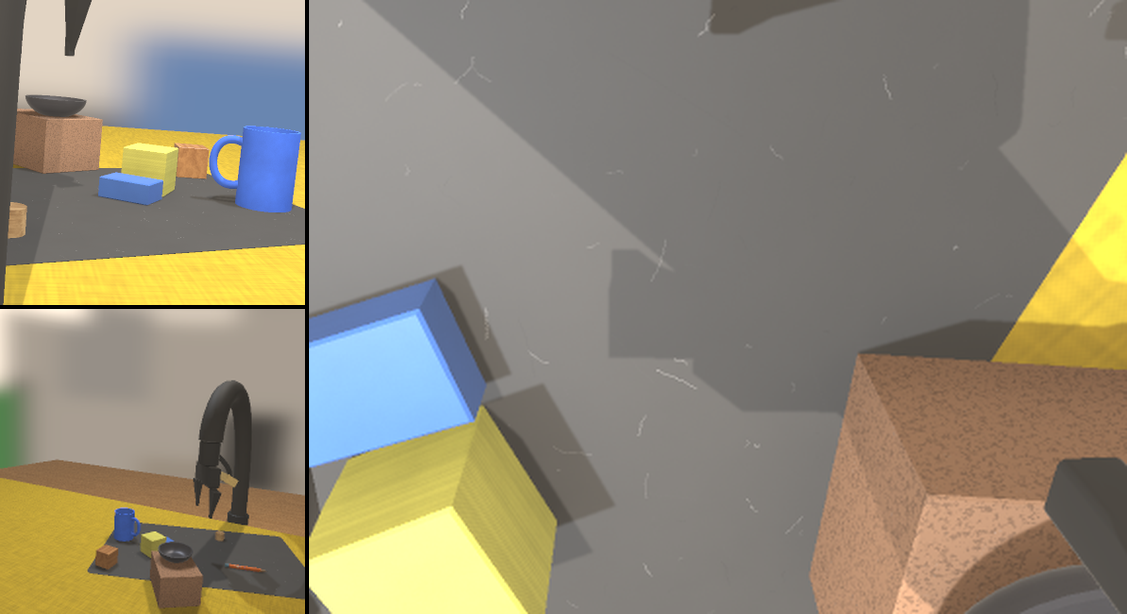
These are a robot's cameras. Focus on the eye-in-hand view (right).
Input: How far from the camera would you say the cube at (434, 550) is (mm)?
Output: 227
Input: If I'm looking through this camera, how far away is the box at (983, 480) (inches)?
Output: 8.6
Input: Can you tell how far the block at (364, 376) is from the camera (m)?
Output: 0.235
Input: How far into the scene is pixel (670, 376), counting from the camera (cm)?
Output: 27.2
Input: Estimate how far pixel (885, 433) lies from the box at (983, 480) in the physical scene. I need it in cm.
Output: 3.2
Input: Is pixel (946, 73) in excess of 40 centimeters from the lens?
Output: no
